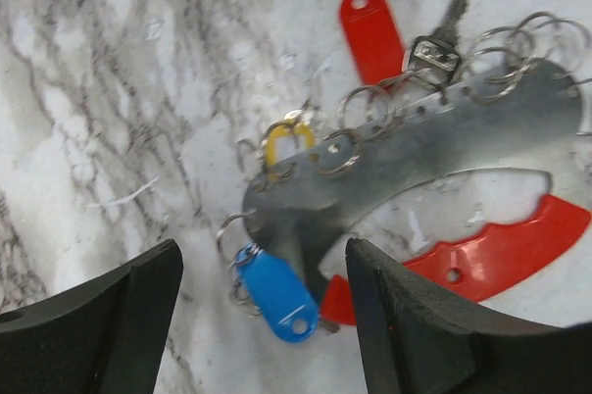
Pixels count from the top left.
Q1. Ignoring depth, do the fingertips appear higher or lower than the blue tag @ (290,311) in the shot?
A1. higher

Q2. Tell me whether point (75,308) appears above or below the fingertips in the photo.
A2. below

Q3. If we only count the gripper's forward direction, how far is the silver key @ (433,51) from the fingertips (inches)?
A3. roughly 3.0 inches

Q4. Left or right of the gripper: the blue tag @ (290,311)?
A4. right

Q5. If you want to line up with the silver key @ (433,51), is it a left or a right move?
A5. right

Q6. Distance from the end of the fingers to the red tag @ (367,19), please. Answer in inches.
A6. roughly 4.4 inches

